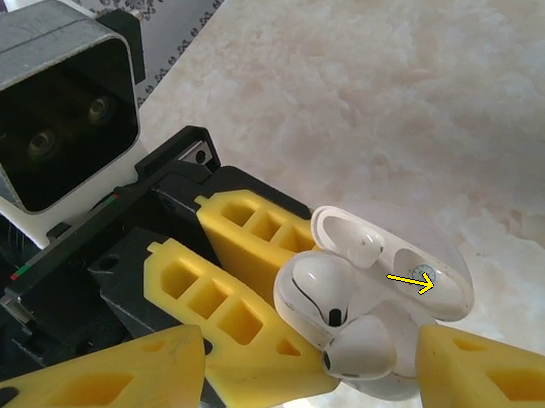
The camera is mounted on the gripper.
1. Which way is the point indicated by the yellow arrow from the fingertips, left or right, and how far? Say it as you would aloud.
right: three centimetres
